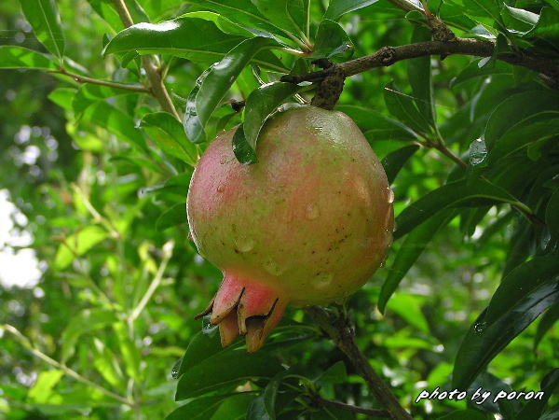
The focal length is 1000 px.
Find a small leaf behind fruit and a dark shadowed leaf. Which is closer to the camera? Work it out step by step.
Small leaf behind fruit: at (218, 85), depth ≈ 33.7 cm
Dark shadowed leaf: at (225, 371), depth ≈ 45.0 cm
Comparison: 33.7 < 45.0
Closer to the camera: small leaf behind fruit
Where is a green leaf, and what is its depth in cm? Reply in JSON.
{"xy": [176, 40], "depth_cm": 36.6}
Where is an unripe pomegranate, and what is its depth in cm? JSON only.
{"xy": [289, 218], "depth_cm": 32.9}
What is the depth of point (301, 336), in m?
0.473
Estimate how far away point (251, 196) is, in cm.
33.1
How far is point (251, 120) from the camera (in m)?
0.339
